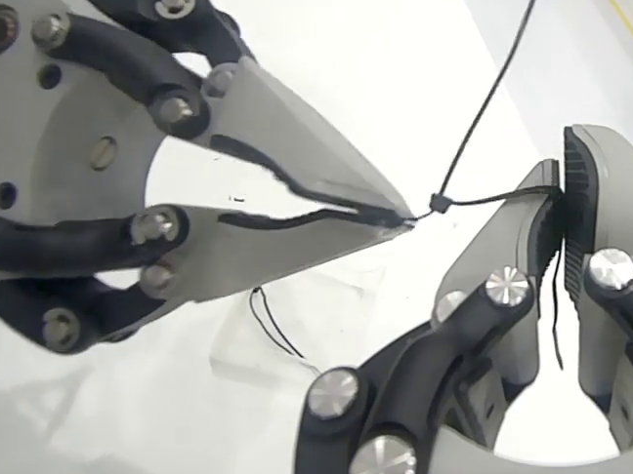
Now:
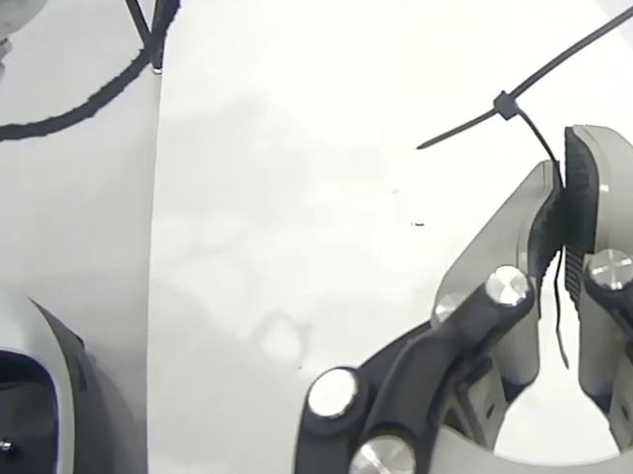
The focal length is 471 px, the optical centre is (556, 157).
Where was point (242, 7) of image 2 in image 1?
out of view
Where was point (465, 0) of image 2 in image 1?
out of view
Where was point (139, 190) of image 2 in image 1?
out of view
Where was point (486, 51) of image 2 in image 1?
[349, 38]
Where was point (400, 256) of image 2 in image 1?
hidden
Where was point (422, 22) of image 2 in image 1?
out of view
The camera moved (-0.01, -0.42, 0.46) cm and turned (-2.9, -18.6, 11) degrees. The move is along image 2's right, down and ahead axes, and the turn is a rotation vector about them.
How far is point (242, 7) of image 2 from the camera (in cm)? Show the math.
In image 1: out of view, so can't triangulate
Depth ≈ 55.1 cm
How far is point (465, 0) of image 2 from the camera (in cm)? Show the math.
In image 1: out of view, so can't triangulate
Depth ≈ 70.2 cm
